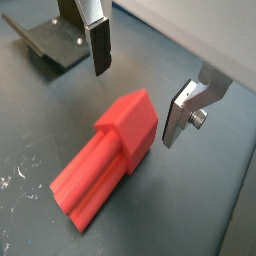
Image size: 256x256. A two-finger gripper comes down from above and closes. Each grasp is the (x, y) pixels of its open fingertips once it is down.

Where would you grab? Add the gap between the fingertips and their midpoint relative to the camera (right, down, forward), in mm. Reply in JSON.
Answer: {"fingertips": [[74, 133], [124, 189]], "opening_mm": 66, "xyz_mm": [-26, 22, 145]}

